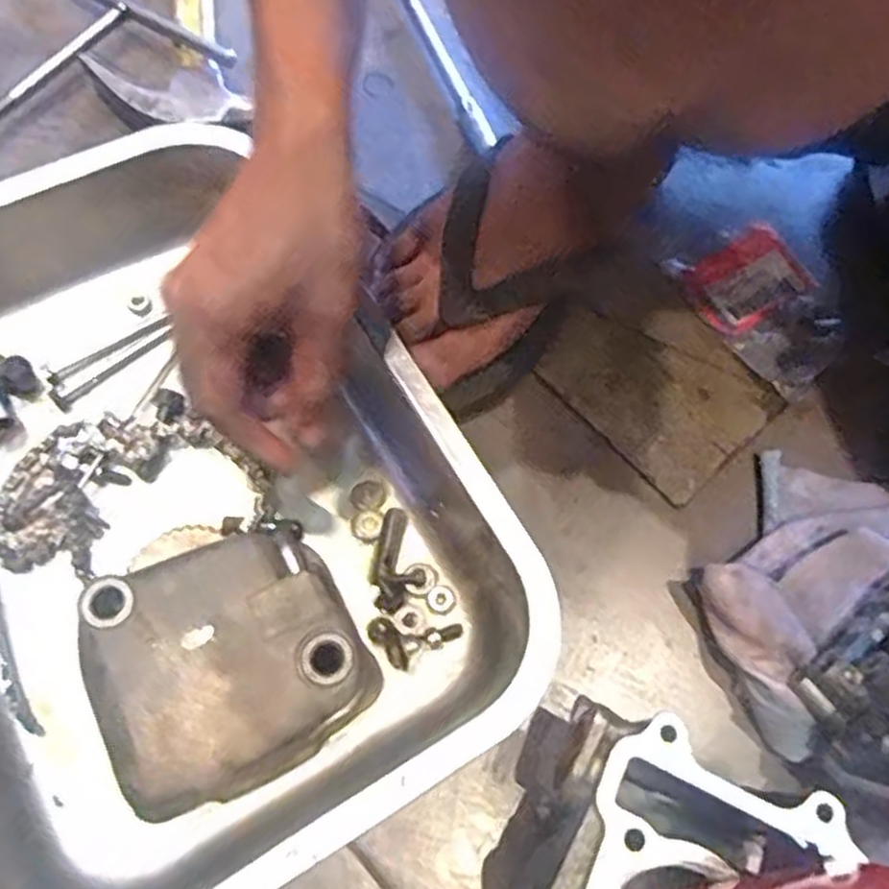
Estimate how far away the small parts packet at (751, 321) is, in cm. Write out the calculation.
Edges: (676, 258), (793, 400)
Physical size ~ 11.2 cm
Size in the image = sqrt((793 - 676)**2 + (400 - 258)**2) = 184 px
Focal length ~ 760 px
Distance = focal length * physical size / size in the image = 760 * 11.2 / 184 = 46.3 cm
